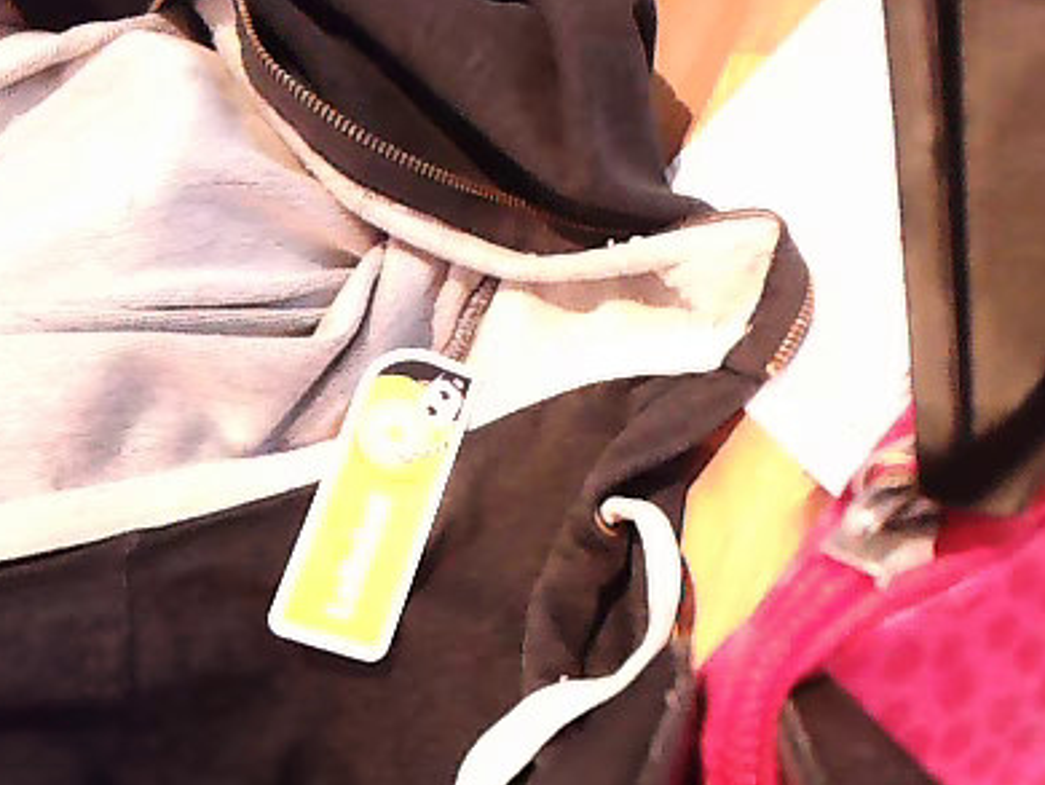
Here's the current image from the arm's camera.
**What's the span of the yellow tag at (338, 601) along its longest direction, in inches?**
4.0

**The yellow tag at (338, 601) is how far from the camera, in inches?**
14.6

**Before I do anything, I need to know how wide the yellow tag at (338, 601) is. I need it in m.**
0.036

